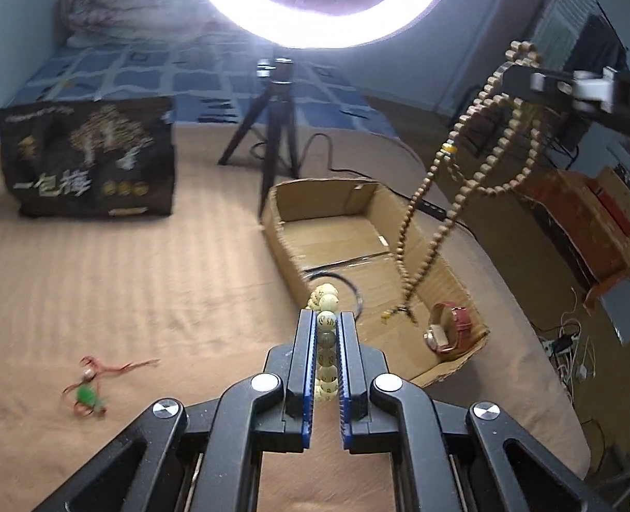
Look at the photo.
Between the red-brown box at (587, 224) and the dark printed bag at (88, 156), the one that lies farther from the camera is the red-brown box.
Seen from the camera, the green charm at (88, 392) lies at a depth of 21 centimeters.
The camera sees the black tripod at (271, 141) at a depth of 36 centimeters.
